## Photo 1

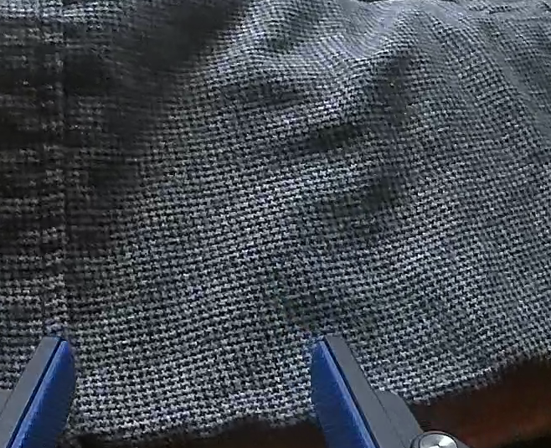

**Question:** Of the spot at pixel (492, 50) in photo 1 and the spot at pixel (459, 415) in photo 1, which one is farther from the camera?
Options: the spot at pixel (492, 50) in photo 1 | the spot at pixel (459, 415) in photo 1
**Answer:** the spot at pixel (492, 50) in photo 1

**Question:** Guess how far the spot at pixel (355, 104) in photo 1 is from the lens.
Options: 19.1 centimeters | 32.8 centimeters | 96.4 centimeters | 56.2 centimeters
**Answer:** 19.1 centimeters

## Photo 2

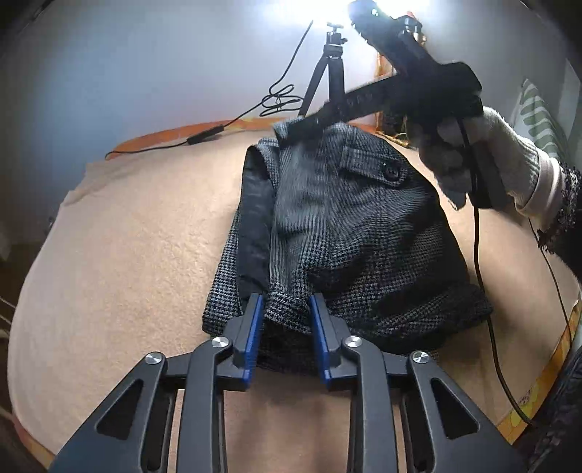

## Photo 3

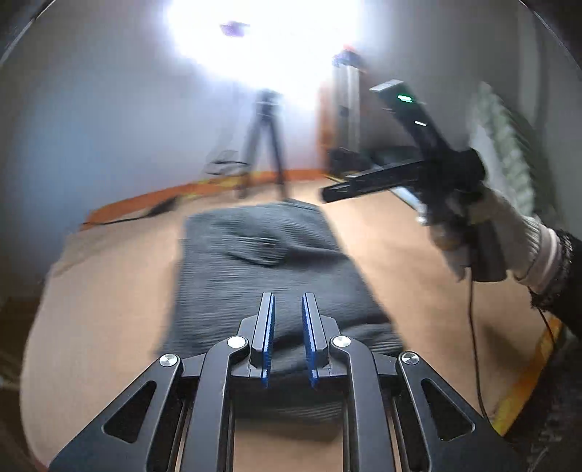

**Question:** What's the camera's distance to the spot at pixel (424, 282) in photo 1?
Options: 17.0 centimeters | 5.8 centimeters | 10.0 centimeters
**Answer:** 17.0 centimeters

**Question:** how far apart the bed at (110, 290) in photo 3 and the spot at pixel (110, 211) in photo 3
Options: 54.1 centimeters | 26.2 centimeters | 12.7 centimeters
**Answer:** 26.2 centimeters

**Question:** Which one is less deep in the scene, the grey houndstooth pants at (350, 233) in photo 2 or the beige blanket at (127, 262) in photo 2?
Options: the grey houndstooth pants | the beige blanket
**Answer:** the grey houndstooth pants

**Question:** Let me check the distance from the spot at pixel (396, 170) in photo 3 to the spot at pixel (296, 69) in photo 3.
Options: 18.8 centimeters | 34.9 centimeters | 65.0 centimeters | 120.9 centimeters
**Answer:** 34.9 centimeters

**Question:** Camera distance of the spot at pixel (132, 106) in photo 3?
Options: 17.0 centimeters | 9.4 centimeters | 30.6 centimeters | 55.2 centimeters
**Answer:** 30.6 centimeters

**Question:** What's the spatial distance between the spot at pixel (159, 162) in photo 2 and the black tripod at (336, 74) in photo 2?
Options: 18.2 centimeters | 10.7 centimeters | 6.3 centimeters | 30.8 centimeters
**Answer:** 30.8 centimeters

